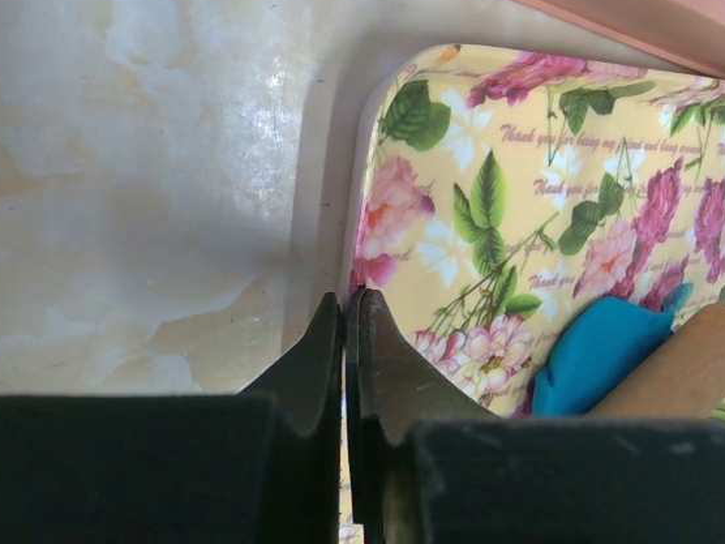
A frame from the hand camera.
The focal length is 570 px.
(1) If you covered the half of the photo that does show the wooden rolling pin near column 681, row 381, which half would stay visible, right or left?
Solution: Left.
(2) Suppose a fan blew on the wooden rolling pin from the side that faces away from the centre of the picture. Which way would it get pushed, left or right?
Solution: Left.
